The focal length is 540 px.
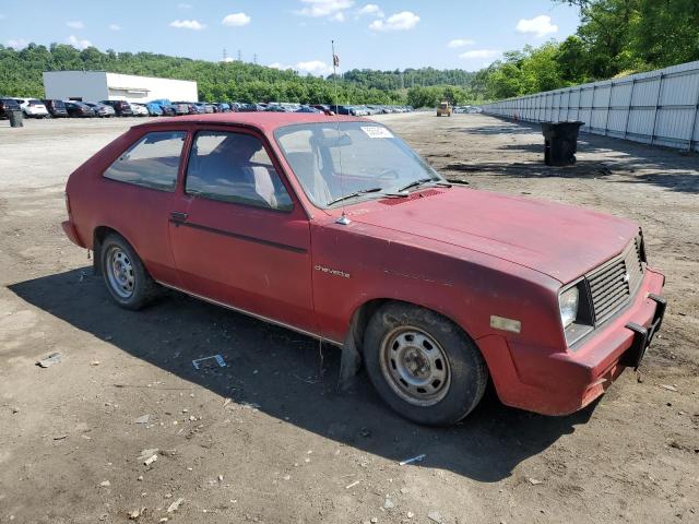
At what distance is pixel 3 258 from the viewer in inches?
260

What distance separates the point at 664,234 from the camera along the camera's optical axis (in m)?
7.14

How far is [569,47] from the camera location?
4931 centimetres

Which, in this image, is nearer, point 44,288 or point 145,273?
point 145,273

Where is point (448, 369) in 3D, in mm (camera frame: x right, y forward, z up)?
(535, 2916, -583)

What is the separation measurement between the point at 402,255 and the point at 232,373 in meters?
1.61

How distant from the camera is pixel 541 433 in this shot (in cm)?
303

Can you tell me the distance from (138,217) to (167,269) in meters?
0.50

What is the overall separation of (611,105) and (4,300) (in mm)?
28050

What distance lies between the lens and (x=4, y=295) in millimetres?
5324

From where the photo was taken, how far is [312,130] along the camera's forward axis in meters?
3.85

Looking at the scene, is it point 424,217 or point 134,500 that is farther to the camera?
point 424,217

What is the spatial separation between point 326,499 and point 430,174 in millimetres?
2620

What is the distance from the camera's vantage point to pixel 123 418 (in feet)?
10.7

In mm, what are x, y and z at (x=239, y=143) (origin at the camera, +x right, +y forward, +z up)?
(-775, 3805, 837)

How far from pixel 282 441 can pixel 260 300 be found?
1.00m

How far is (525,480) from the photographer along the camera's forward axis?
2660 millimetres

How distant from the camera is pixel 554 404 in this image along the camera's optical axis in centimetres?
262

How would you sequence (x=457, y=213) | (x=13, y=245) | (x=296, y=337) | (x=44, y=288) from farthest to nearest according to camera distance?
1. (x=13, y=245)
2. (x=44, y=288)
3. (x=296, y=337)
4. (x=457, y=213)

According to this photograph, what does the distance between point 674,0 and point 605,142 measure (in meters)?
8.18

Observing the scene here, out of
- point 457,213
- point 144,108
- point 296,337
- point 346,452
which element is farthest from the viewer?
point 144,108

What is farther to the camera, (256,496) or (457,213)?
(457,213)

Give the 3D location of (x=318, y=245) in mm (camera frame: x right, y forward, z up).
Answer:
(-185, 3195, 100)
